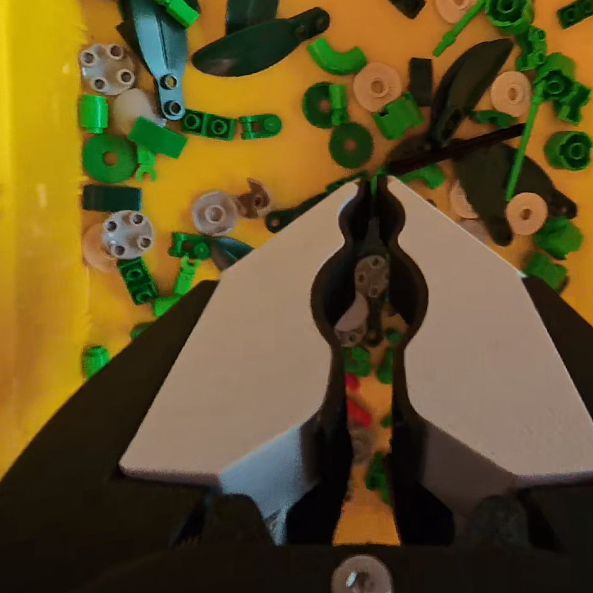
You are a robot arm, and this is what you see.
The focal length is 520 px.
Which has the lower depth value, pixel (239, 433) or pixel (270, 280)? Tell me briefly. Answer: Of pixel (239, 433) and pixel (270, 280), the camera is closer to pixel (239, 433).
More than 0.07 metres between the camera and pixel (149, 20)? (Y/N) Answer: Y
Pixel (75, 171) nearer to the lens than pixel (195, 434)? (Y/N) Answer: N
Between pixel (8, 157) and pixel (105, 527), what's closest to the camera? Tell me briefly. Answer: Of the two, pixel (8, 157) and pixel (105, 527), the one nearest the camera is pixel (105, 527).
Give the 3D distance separating pixel (195, 434) and pixel (75, 171). Tell me briefly. Answer: Measured point to point, pixel (195, 434) and pixel (75, 171) are 0.123 metres apart.
In three-dimensional space, how far apart are pixel (105, 527) and pixel (149, 20)? Tell me briefly. Answer: distance from pixel (105, 527) to pixel (149, 20) is roughly 0.144 metres
